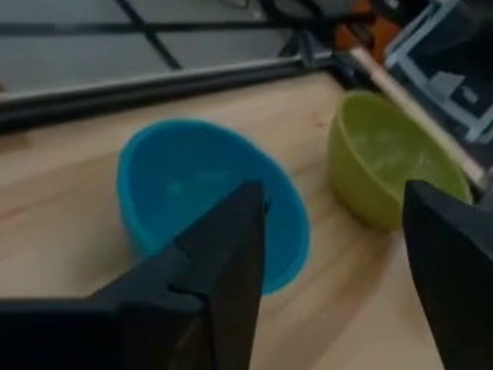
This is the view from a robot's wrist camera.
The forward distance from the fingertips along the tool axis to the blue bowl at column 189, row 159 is 26 cm.
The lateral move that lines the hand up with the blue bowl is 10 cm to the left.
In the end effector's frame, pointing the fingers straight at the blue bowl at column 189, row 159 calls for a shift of 10 cm to the left and 11 cm down.
